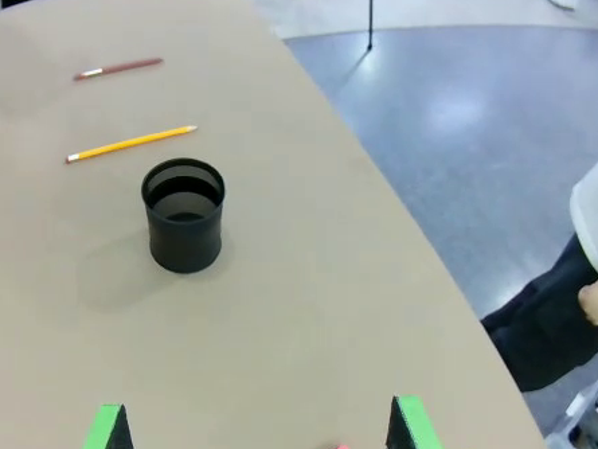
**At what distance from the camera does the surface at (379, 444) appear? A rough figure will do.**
45cm.

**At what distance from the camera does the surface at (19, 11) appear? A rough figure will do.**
77cm.

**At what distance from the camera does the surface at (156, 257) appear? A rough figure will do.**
52cm.

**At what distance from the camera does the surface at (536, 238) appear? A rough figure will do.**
197cm.

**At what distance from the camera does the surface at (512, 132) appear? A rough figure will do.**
236cm.

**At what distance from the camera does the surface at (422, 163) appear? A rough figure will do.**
208cm.

